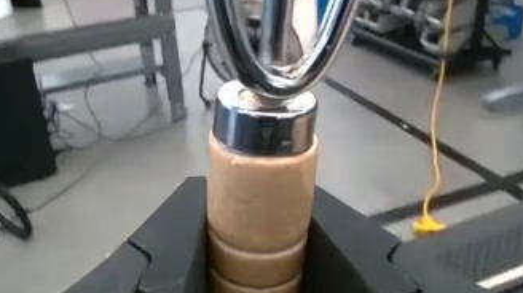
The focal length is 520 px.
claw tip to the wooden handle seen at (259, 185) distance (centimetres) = 3.5
